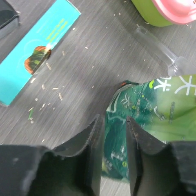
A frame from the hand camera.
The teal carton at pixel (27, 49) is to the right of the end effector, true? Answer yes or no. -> No
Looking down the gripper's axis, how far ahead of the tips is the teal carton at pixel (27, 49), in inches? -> 4.9 in
